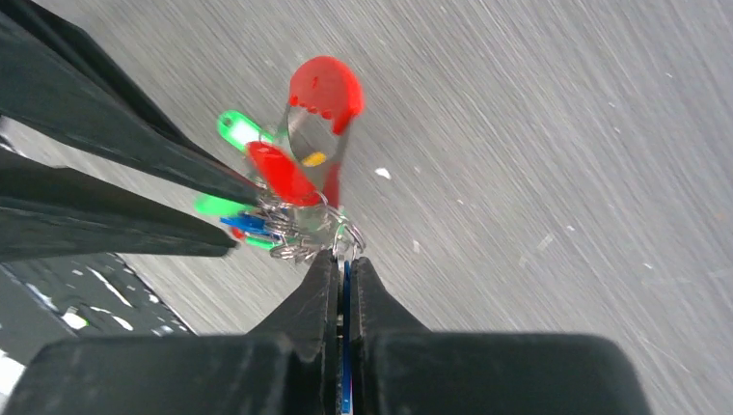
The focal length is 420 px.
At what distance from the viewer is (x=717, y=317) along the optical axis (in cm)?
40.0

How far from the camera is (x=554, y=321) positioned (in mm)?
369

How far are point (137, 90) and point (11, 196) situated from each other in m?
0.059

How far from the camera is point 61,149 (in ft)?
0.925

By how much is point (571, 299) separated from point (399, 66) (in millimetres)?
249

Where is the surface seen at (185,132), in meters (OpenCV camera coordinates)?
(-0.130, -0.054, 0.296)

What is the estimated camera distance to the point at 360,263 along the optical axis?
129mm

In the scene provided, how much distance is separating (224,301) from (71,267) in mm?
110

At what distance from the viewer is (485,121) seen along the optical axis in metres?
0.334

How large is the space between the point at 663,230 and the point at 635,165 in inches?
2.64

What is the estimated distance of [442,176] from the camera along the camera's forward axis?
0.334m

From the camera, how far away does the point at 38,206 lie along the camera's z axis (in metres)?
0.090

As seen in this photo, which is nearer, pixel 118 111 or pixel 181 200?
pixel 118 111

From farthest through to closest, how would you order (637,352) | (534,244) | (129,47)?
(637,352), (534,244), (129,47)

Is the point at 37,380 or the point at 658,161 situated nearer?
the point at 37,380

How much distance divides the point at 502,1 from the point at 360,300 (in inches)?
12.15

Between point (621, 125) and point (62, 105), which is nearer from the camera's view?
point (62, 105)

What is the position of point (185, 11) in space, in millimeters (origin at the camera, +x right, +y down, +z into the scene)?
(-126, -136, 286)

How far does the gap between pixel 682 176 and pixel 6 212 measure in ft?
1.504

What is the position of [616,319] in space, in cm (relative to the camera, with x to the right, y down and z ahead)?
(22.7, 10.2, 38.0)

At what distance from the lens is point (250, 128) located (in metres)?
0.297

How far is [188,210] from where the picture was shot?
0.993ft

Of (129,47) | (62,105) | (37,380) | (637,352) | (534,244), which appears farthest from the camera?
(637,352)
